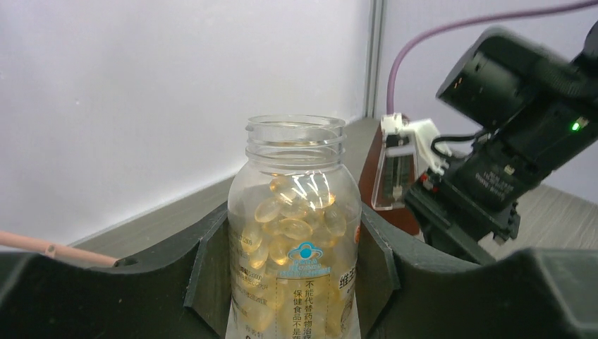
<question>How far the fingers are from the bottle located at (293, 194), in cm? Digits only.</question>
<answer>5.4</answer>
